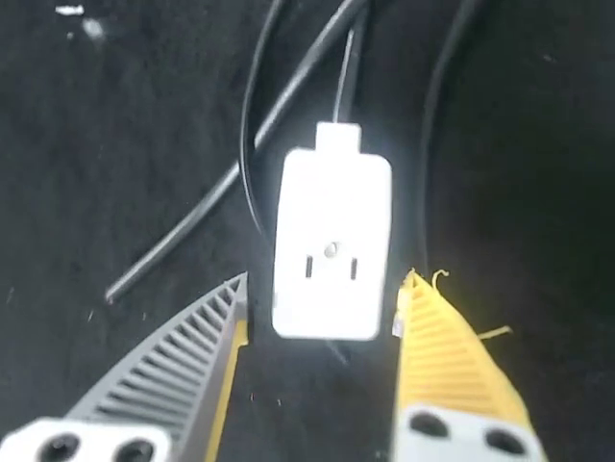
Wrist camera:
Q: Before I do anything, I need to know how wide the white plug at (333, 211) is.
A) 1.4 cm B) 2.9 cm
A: B
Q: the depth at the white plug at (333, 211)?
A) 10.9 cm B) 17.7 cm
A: A
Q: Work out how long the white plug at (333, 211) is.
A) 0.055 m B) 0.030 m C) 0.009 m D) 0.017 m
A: A
